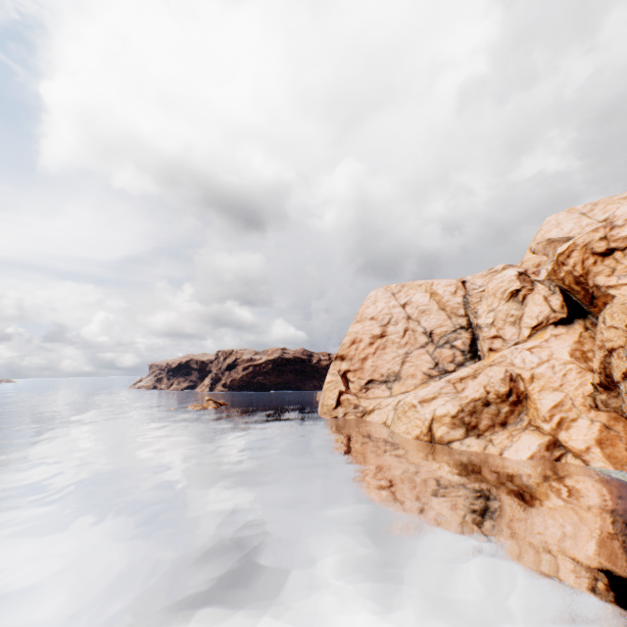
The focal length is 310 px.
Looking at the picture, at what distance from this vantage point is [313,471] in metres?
26.2

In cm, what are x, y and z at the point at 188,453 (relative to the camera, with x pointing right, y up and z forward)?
(-1295, -1447, 3250)

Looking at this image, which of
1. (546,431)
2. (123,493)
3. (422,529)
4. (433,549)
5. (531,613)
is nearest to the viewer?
(531,613)

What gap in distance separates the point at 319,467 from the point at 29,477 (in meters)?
24.0

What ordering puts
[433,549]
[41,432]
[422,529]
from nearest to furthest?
1. [433,549]
2. [422,529]
3. [41,432]

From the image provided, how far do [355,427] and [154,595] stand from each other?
34.9 metres

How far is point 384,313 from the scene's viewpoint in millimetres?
69938

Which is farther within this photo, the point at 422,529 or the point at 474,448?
the point at 474,448

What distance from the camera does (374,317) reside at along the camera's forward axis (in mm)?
70312

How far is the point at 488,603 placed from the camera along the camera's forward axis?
1149 cm

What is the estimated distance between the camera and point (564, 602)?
11500 mm

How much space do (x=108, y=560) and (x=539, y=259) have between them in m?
72.2

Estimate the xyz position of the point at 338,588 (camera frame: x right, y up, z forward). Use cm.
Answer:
(99, -1090, 1243)

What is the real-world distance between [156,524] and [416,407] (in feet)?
101

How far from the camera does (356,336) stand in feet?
225

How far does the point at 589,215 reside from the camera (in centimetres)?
6022

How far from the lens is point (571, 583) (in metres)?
12.5

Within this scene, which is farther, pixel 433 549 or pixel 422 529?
pixel 422 529

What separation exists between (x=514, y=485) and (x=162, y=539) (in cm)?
2320

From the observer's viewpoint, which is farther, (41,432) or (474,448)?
(41,432)

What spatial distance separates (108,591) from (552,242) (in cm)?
7378

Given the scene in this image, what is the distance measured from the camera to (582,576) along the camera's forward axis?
12.9m

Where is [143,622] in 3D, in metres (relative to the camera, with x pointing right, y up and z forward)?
(-5.89, -10.71, 10.86)
